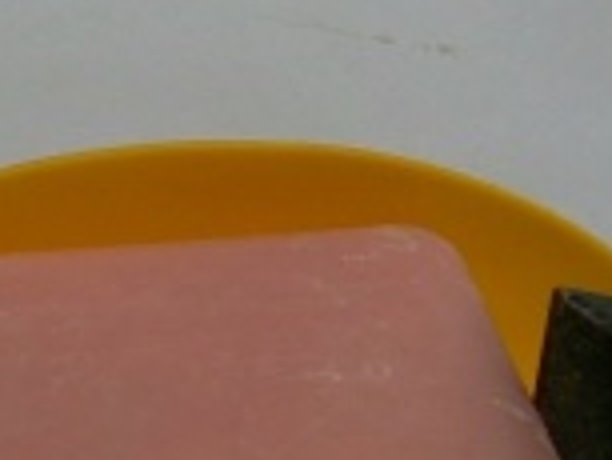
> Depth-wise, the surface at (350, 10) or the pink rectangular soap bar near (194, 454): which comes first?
the pink rectangular soap bar near (194, 454)
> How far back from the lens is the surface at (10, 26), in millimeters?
189 mm
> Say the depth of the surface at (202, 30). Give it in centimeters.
19.9 cm
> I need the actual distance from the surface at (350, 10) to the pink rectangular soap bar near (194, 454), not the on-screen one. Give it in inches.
6.1 in
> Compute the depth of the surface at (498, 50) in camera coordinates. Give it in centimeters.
21.2 cm
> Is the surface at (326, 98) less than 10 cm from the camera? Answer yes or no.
no
